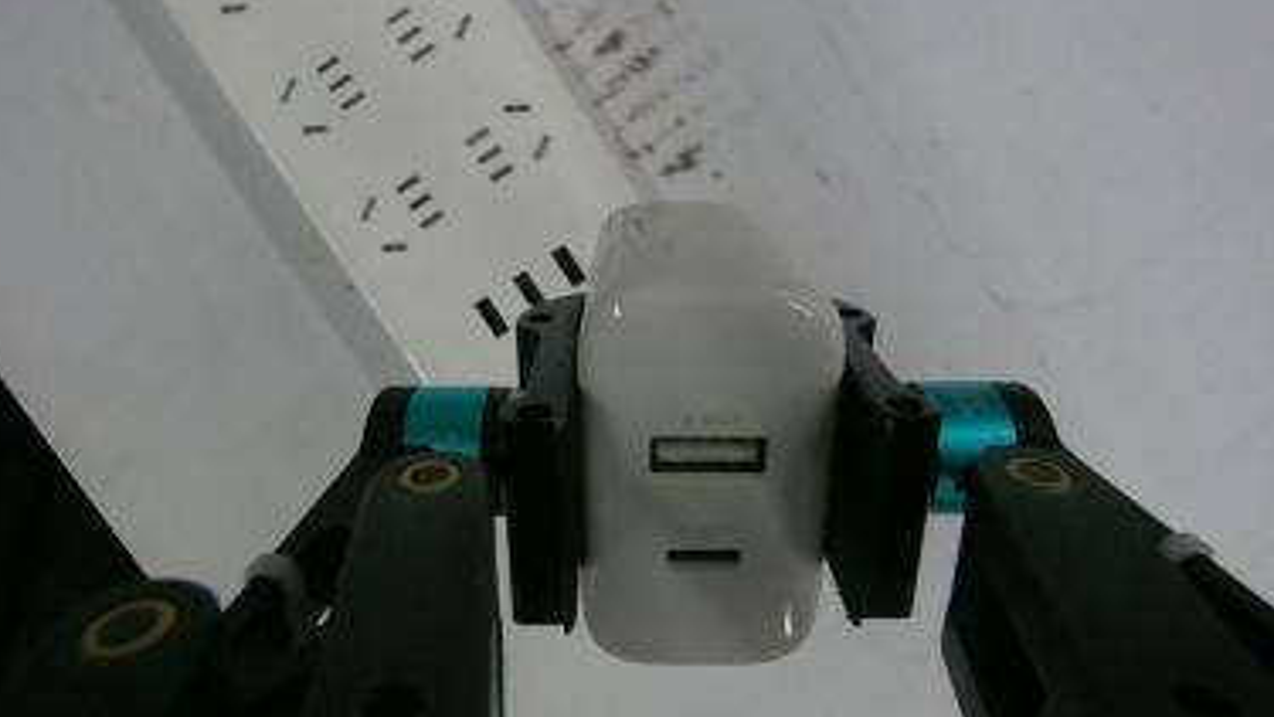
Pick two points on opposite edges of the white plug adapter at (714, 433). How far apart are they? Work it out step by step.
Actual size ≈ 2.9 cm
Endpoints: (586, 433), (830, 433)
Size in the image = 830 − 586 = 244 px
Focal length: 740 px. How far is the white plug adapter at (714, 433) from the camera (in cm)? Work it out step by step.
Depth = focal length × actual size ÷ size in the image = 740 × 2.9 ÷ 244 = 8.8 cm
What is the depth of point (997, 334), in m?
0.252
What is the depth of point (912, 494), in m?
0.080
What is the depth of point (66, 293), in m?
0.252
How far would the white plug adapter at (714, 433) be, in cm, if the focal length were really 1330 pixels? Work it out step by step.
Depth = focal length × actual size ÷ size in the image = 1330 × 2.9 ÷ 244 = 15.8 cm
